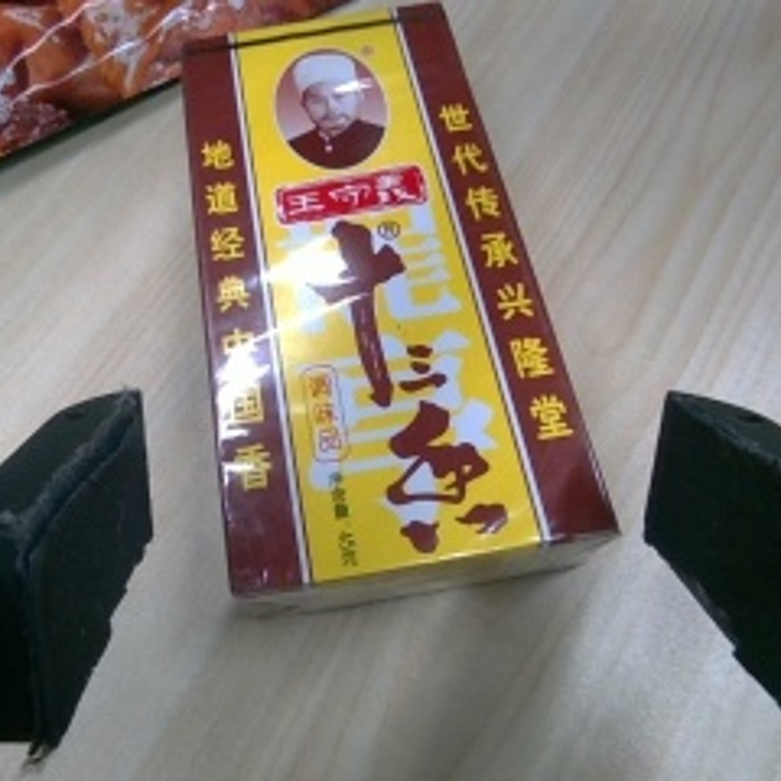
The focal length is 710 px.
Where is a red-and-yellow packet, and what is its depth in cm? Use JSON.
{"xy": [411, 479], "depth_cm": 10.8}
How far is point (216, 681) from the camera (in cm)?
12.0
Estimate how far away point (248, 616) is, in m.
0.124
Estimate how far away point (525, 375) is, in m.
0.115
